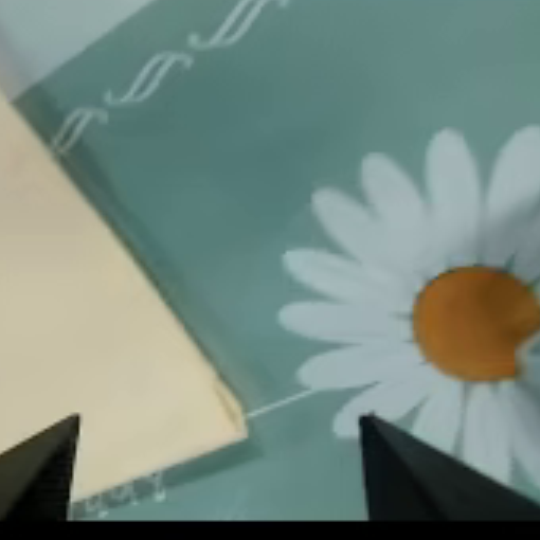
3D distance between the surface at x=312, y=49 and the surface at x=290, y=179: 41 mm
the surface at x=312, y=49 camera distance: 229 mm
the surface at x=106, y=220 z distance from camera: 260 mm
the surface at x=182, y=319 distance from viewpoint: 264 mm
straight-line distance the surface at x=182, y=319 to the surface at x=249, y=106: 80 mm
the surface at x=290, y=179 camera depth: 240 mm
